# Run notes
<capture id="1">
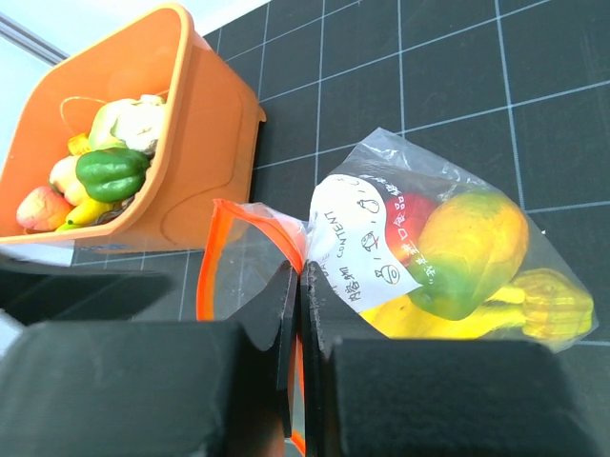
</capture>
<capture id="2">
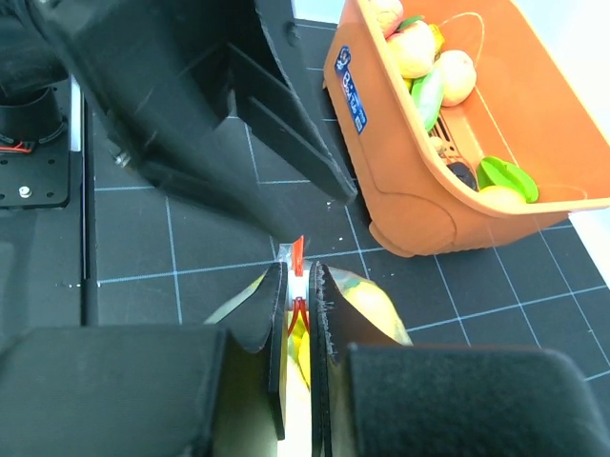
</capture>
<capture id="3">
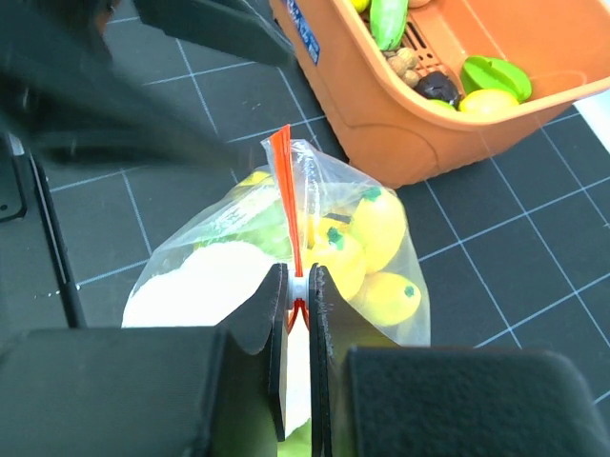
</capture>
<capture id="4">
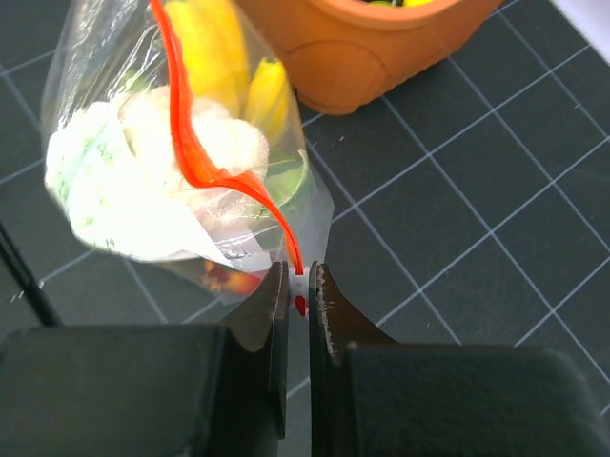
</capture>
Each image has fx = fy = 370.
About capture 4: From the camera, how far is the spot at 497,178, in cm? 42 centimetres
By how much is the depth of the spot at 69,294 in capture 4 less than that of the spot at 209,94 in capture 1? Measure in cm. 7 centimetres
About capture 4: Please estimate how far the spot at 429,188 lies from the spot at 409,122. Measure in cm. 8 centimetres
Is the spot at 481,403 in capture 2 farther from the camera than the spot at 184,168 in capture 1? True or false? false
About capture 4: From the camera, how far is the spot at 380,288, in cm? 37 centimetres
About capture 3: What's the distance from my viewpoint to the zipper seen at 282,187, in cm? 16 centimetres
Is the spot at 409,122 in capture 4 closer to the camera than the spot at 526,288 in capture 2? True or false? true
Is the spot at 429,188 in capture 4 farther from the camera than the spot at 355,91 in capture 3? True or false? true
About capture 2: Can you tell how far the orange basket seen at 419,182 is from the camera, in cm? 36 centimetres
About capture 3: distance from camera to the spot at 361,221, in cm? 18 centimetres
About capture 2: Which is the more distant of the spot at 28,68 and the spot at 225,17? the spot at 28,68
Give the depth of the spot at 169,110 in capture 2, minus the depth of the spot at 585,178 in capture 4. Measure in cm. -32 centimetres
